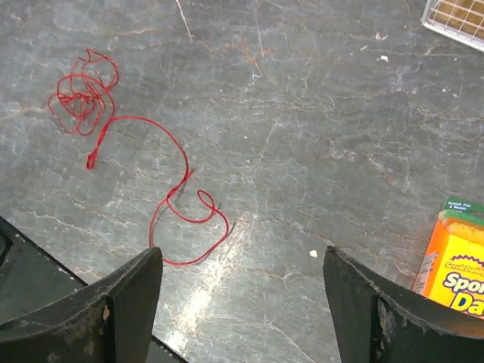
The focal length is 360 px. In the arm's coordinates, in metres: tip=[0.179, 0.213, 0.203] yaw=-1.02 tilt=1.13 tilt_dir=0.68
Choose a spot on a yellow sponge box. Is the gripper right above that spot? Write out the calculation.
Yellow sponge box: pixel (481, 268)
Spot straight below the gripper: (296, 279)
Error right in the image ~ 0.131 m
Error up in the image ~ 0.001 m
Image right, in the arm's axes = (cos(yaw), sin(yaw)) = (cos(-1.02), sin(-1.02)) = (0.523, -0.852)
Image up, in the arm's axes = (-sin(yaw), cos(yaw)) = (0.852, 0.523)
Move = error right * image right + error up * image up = 0.131 * (0.523, -0.852) + 0.001 * (0.852, 0.523) = (0.069, -0.111) m
Goal = tip + move = (0.179, 0.213) + (0.069, -0.111) = (0.248, 0.102) m
Distance to move = sqrt(0.069**2 + (-0.111)**2) = 0.131 m
Lined up (within 0.02 m)? 0.131 >= 0.02, so no
